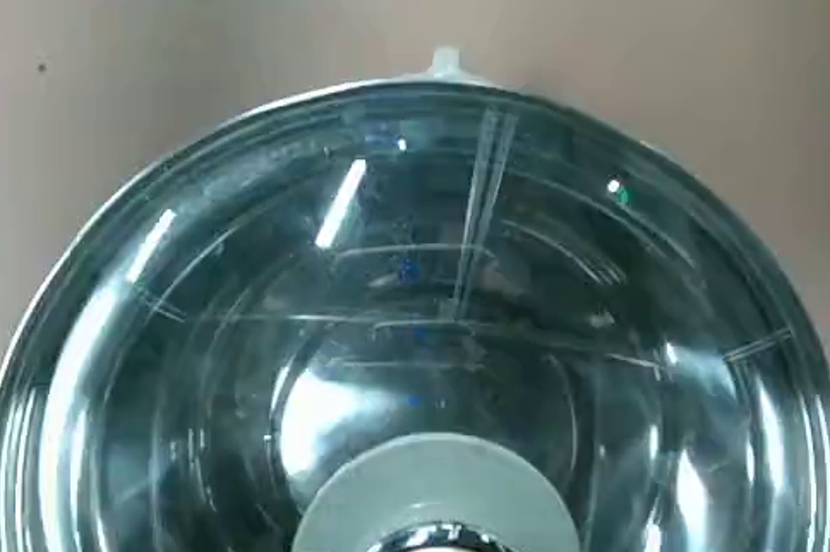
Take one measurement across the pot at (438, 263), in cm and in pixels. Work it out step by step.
Physical size ≈ 21.6 cm
Edge pixels: (2, 366), (825, 364)
Apparent size = √((825 - 2)² + (366 - 364)²) = 823 px
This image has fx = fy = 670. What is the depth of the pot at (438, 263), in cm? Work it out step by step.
Distance from the camera = focal length × physical size / apparent size = 670 × 21.6 / 823 = 17.6 cm
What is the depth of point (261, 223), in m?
0.184
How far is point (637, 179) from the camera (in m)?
0.176
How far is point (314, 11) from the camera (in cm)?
29.2
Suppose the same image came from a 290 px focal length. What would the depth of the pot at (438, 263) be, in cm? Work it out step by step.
Distance from the camera = focal length × physical size / apparent size = 290 × 21.6 / 823 = 7.6 cm
